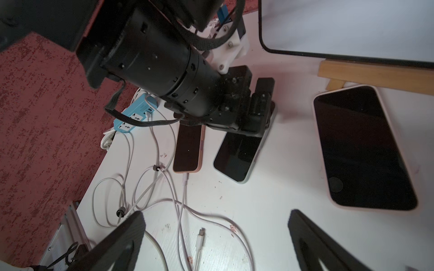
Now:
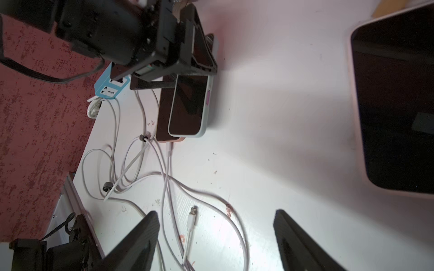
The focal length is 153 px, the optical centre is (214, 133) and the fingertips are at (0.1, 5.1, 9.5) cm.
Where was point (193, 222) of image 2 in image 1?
[201, 243]
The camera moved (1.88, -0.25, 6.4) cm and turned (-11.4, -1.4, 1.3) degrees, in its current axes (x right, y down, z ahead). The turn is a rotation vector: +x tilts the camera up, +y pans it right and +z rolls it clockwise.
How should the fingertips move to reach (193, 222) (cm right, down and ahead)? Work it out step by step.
In image 1: (201, 243)
Lens distortion: small, but non-square pixels can throw off triangulation
Depth: about 21.9 cm
Right of the camera: about -3.0 cm
Down from the camera: about 12.0 cm
Offset = (right, down, depth) - fingertips = (-3.0, 12.0, 21.9) - (0.1, 5.1, 9.5) = (-3.1, 6.9, 12.4) cm
Is that point where the fingertips would close? no
